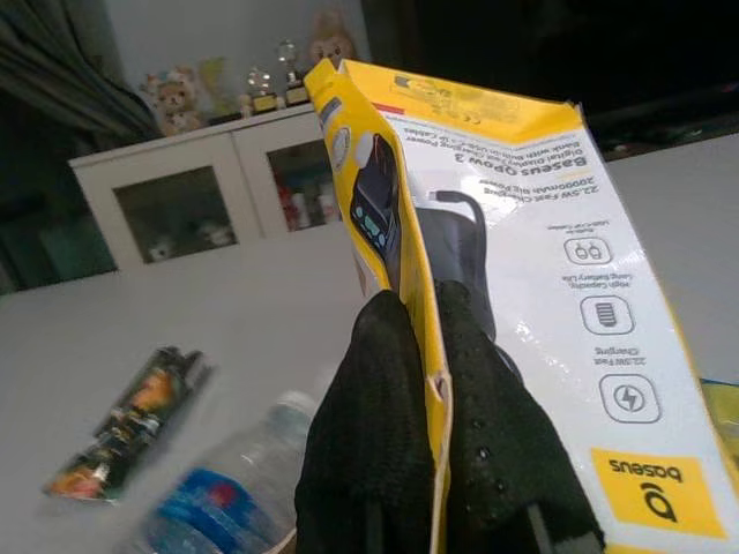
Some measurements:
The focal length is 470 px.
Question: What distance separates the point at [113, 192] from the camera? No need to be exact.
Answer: About 42 in.

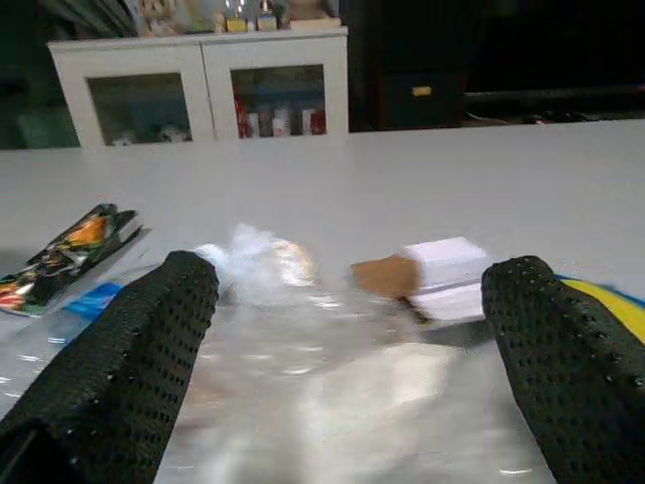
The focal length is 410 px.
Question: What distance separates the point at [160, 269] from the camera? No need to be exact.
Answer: About 3 in.

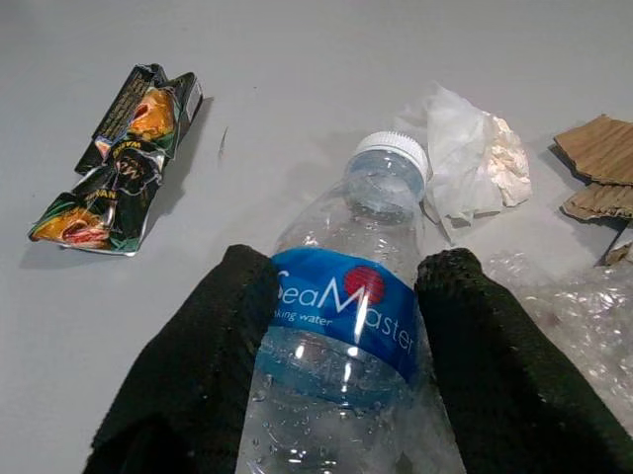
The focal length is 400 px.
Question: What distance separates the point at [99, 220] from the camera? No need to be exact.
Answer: About 7 in.

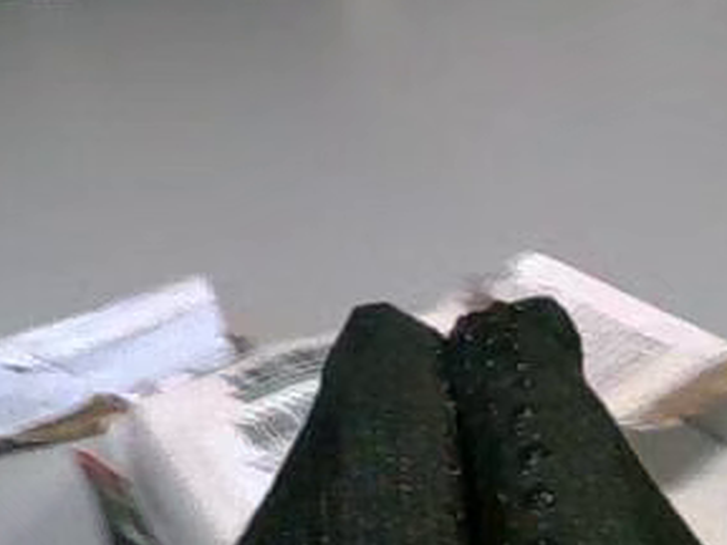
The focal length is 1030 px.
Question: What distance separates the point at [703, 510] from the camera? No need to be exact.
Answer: About 7 in.

